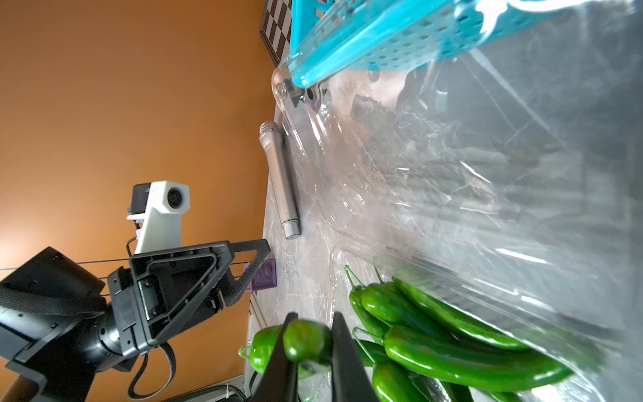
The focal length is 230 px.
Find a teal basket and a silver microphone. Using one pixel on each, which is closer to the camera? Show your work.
Teal basket: at (369, 35), depth ≈ 10.7 cm
Silver microphone: at (271, 138), depth ≈ 44.1 cm
Compare the depths: 10.7 < 44.1
Closer to the camera: teal basket
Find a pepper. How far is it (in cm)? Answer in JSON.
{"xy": [514, 372], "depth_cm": 11.9}
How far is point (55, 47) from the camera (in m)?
0.382
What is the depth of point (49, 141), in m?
0.395
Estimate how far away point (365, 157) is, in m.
0.259
